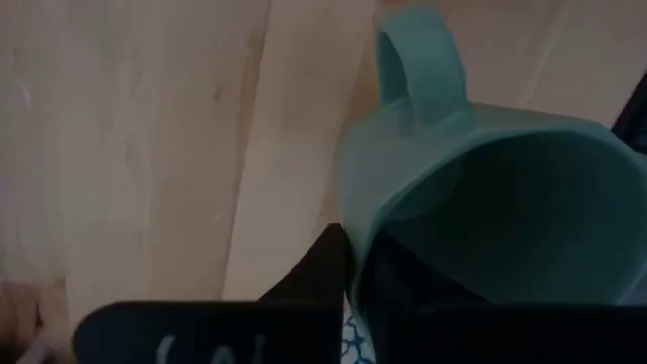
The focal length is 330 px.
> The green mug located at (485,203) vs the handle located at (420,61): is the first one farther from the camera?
yes
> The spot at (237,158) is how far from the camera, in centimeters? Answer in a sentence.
The distance between the lens and the spot at (237,158) is 17.7 centimeters.
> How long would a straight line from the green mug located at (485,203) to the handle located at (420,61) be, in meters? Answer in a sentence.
In the real scene, the green mug located at (485,203) and the handle located at (420,61) are separated by 0.089 meters, point to point.
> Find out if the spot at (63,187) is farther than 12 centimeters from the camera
yes
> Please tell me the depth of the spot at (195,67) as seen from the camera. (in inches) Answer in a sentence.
The distance from the camera to the spot at (195,67) is 6.2 inches.
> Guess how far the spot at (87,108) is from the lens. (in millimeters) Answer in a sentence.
The camera sees the spot at (87,108) at a depth of 159 millimeters.
